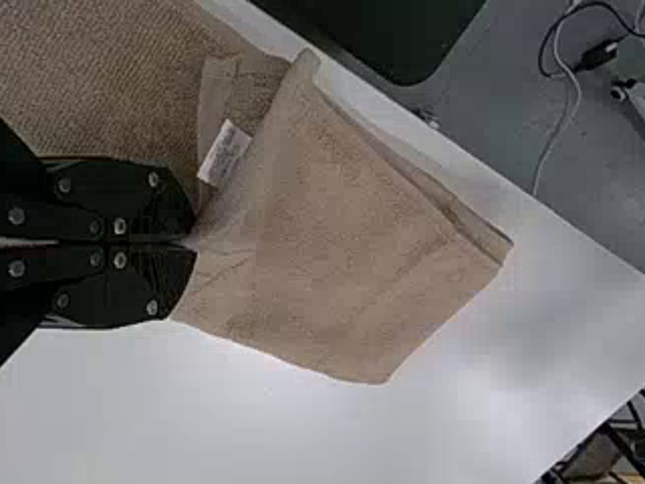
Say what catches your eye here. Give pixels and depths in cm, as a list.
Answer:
- small white rectangular label (224, 152): 23.4 cm

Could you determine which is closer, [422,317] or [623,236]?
[422,317]

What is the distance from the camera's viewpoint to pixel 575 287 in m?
0.451

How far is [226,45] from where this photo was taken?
22.0 centimetres

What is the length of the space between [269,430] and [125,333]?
18.6cm

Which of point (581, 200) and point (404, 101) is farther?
point (581, 200)

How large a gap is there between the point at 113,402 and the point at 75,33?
0.891ft

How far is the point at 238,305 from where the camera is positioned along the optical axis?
0.311 m

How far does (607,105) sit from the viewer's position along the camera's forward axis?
4.420 feet

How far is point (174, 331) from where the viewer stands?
1.080 ft

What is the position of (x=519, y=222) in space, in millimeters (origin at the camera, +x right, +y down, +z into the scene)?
(170, -17, 370)

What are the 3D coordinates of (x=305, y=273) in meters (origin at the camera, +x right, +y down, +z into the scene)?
(-0.012, 0.022, 0.308)

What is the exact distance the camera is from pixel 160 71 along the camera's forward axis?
217mm

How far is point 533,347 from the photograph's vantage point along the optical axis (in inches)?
19.37

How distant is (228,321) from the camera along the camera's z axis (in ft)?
1.037

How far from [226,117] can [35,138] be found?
0.317ft

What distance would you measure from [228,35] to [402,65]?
1.929 feet

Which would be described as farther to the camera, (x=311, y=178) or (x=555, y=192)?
(x=555, y=192)
